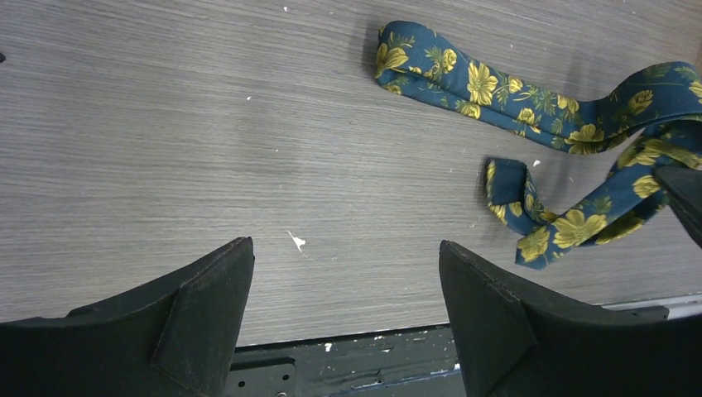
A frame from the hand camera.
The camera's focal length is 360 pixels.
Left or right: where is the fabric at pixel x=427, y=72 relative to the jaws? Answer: Right, that's it.
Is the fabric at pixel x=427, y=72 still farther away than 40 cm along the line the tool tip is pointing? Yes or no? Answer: no
